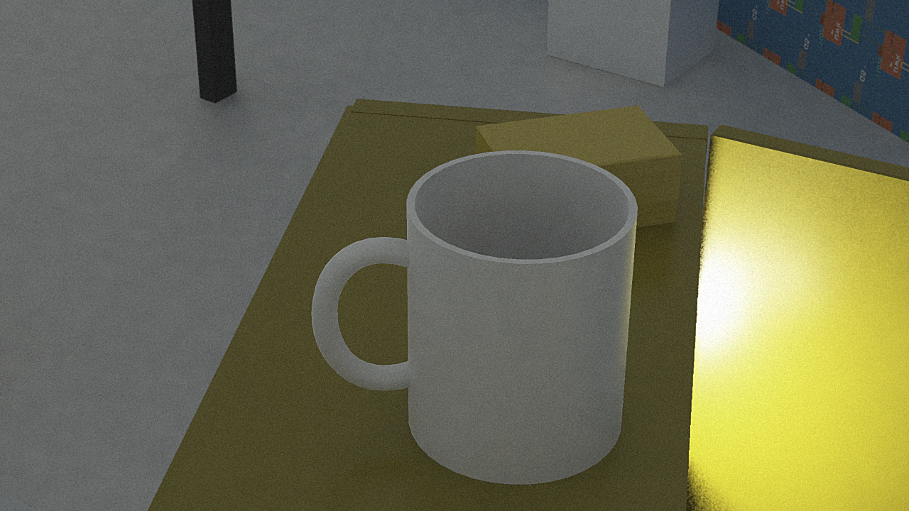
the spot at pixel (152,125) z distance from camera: 3.78 meters
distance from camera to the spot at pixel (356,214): 0.79 meters
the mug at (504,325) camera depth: 0.58 meters
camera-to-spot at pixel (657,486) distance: 0.61 meters
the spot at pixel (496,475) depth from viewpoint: 0.61 meters
